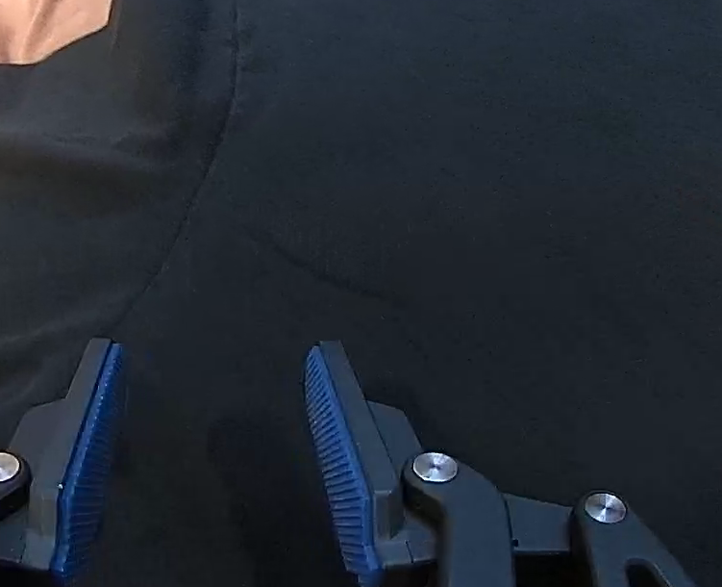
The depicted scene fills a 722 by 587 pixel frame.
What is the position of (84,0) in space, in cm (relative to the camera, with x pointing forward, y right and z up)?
(26.8, -14.1, 15.4)

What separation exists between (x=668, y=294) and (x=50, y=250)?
0.199 meters

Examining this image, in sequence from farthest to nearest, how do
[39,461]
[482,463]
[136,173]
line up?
[136,173], [482,463], [39,461]

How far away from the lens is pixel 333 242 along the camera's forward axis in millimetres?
173

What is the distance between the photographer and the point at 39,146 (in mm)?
209

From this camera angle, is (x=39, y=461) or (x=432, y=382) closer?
(x=39, y=461)

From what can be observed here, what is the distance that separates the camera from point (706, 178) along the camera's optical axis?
0.154 meters

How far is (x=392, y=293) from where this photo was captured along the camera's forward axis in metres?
0.163

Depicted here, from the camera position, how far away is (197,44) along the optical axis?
0.730ft

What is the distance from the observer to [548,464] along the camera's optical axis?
0.138m

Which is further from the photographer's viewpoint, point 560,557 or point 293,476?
point 293,476

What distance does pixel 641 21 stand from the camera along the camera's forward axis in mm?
176

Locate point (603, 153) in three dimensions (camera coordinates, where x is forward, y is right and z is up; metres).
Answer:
(0.164, 0.072, 0.037)

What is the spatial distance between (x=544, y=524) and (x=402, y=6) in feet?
0.594

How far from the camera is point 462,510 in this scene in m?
0.078

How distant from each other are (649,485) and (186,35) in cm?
22.9

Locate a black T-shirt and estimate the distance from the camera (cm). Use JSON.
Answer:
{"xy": [463, 152], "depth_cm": 17.5}

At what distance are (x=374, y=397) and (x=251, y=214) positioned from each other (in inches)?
2.74
